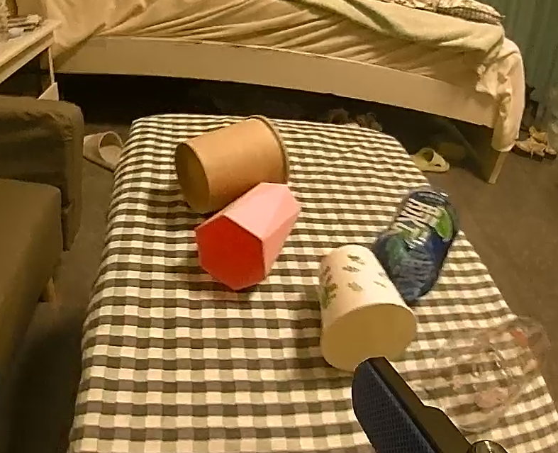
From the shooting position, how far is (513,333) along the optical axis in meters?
0.378

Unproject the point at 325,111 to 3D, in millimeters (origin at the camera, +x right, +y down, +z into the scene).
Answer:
(202, -460, 1730)

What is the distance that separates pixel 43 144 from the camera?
0.731 metres

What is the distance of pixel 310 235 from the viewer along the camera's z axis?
0.436 m

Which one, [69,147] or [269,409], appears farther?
[69,147]

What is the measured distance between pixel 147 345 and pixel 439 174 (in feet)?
5.452

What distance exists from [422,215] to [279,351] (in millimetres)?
179

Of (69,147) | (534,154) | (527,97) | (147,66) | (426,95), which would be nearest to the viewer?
(69,147)

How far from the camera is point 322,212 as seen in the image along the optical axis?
0.472m

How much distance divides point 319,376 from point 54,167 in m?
0.677

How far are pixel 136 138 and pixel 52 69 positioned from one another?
102.4cm

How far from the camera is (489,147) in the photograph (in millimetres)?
1755

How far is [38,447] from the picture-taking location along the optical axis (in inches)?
24.90

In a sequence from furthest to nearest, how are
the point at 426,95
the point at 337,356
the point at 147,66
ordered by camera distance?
the point at 426,95
the point at 147,66
the point at 337,356

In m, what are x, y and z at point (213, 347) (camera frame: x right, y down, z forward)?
(-0.047, 0.089, 0.312)

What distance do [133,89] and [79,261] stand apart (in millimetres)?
898

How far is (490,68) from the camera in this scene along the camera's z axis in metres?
1.468

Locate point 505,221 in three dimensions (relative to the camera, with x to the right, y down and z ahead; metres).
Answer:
(0.913, -0.023, 1.574)

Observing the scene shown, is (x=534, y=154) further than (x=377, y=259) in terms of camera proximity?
Yes

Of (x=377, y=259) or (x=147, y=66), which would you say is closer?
(x=377, y=259)

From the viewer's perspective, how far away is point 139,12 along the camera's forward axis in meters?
1.292

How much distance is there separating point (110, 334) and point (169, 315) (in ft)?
0.159

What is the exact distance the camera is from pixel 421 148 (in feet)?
5.930
